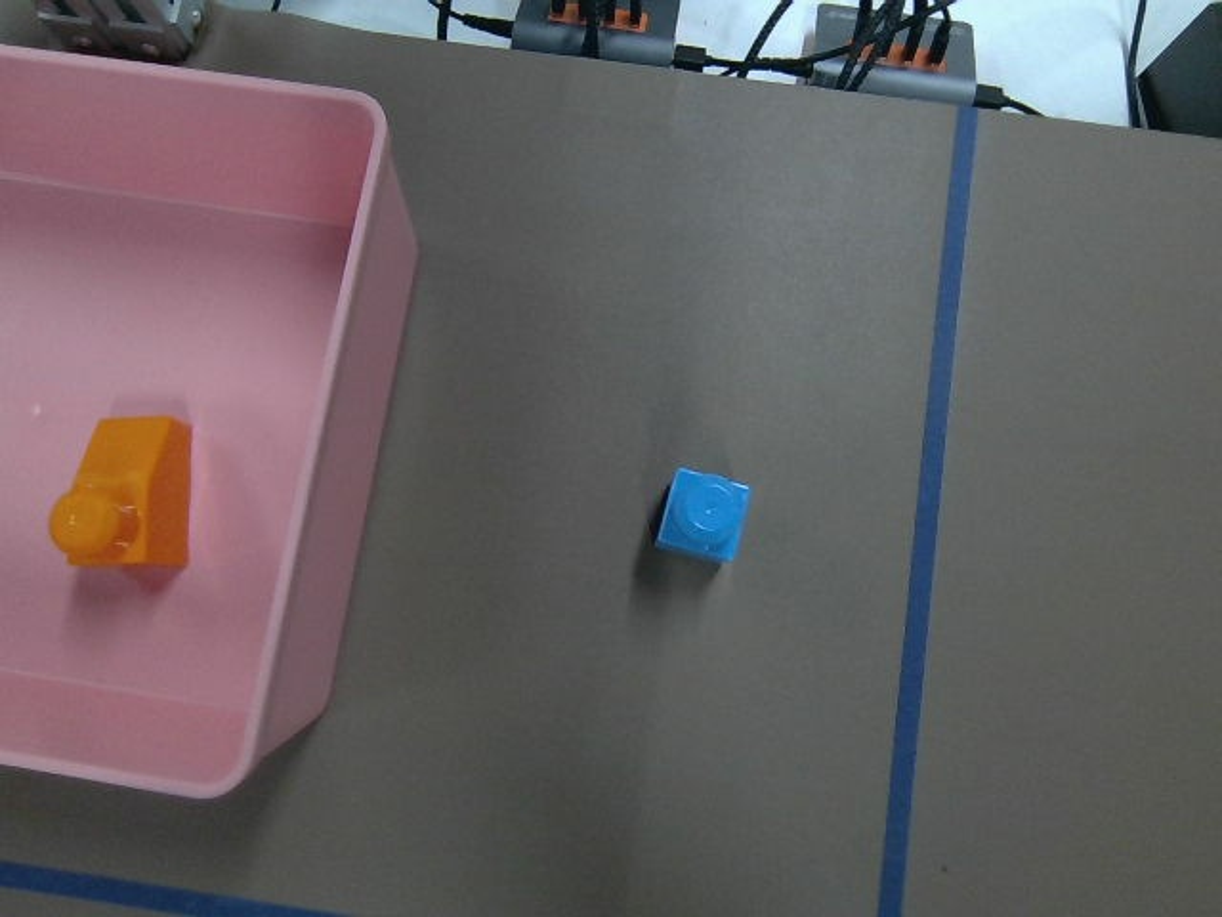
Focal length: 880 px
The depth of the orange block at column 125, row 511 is 13 in.
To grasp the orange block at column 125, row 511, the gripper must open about 2 in.
